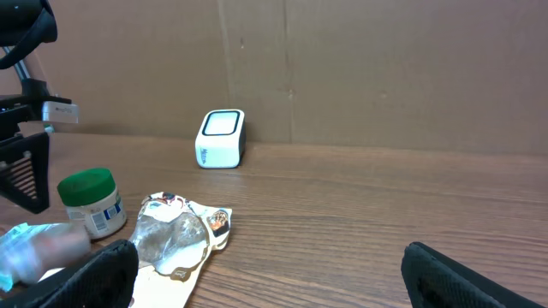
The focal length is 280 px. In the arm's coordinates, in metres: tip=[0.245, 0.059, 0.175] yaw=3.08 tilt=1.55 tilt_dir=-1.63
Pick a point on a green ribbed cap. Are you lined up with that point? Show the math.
Green ribbed cap: pixel (88, 185)
Spot straight below the gripper: below the picture
Error right in the picture ≈ -0.256 m
Error up in the picture ≈ 0.242 m
Picture right, in the arm's axes = (cos(yaw), sin(yaw)) = (cos(3.08), sin(3.08)) = (-0.998, 0.062)
Picture up, in the arm's axes = (-sin(yaw), cos(yaw)) = (-0.062, -0.998)
Move = error right × picture right + error up × picture up = -0.256 × (-0.998, 0.062) + 0.242 × (-0.062, -0.998) = (0.240, -0.257) m
New position = tip + move = (0.245, 0.059) + (0.240, -0.257) = (0.485, -0.198) m
Length of the move = √(0.240² + (-0.257)²) = 0.352 m
Lined up (within 0.02 m)? 0.352 ≥ 0.02, so no
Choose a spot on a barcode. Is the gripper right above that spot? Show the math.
Barcode: pixel (98, 216)
Spot straight below the gripper: below the picture
Error right in the picture ≈ -0.252 m
Error up in the picture ≈ 0.229 m
Picture right, in the arm's axes = (cos(yaw), sin(yaw)) = (cos(3.08), sin(3.08)) = (-0.998, 0.062)
Picture up, in the arm's axes = (-sin(yaw), cos(yaw)) = (-0.062, -0.998)
Move = error right × picture right + error up × picture up = -0.252 × (-0.998, 0.062) + 0.229 × (-0.062, -0.998) = (0.237, -0.244) m
New position = tip + move = (0.245, 0.059) + (0.237, -0.244) = (0.482, -0.185) m
Length of the move = √(0.237² + (-0.244)²) = 0.340 m
Lined up (within 0.02 m)? 0.340 ≥ 0.02, so no
